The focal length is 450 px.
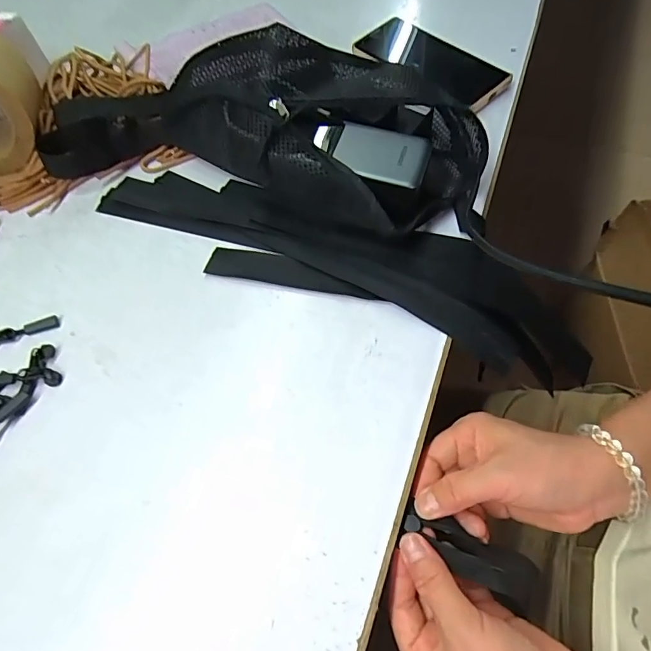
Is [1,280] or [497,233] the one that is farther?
[497,233]

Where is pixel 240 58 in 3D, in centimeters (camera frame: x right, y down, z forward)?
(-7.8, -24.4, 41.9)

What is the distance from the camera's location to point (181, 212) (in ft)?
1.31

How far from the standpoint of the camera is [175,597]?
266 mm

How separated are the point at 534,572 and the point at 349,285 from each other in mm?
234

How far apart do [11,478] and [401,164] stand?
1.164 feet

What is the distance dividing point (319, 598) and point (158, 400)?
0.558 feet

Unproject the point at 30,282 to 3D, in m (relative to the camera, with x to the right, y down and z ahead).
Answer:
(-0.241, -0.035, 0.376)

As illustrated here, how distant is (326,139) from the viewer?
15.29 inches

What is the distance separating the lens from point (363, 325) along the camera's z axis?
34.4cm

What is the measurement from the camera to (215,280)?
1.199ft

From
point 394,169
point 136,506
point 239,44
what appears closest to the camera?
point 136,506

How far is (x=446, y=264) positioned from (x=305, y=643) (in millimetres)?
271

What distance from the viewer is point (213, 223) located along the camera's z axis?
0.39 metres

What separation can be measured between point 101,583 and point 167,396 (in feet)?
0.39

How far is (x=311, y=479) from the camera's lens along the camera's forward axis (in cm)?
29.7

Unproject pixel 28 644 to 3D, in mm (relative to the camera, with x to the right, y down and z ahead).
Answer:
(-167, 180, 254)

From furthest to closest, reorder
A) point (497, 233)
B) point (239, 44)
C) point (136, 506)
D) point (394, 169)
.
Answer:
point (497, 233) > point (239, 44) > point (394, 169) > point (136, 506)

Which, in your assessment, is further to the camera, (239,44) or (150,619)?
(239,44)

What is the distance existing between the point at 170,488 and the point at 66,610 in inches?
3.31

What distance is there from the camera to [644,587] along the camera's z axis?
0.25 meters

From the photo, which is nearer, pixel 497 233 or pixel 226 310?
pixel 226 310

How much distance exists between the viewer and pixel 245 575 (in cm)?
26.9
